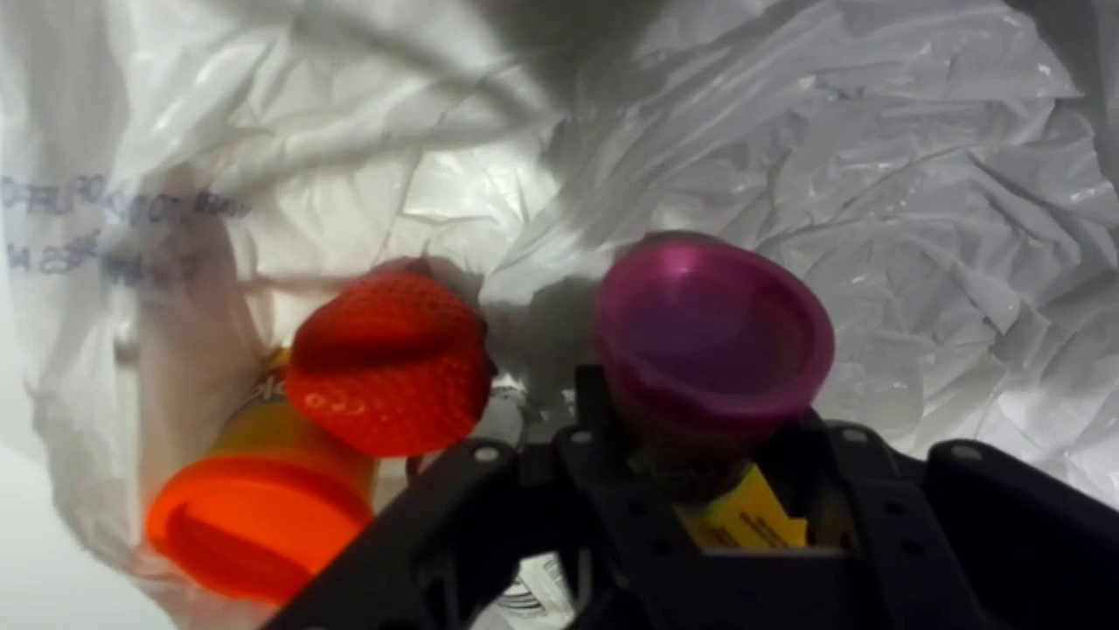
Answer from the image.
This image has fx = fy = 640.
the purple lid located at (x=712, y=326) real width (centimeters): 5.1
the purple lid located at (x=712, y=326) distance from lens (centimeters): 14.7
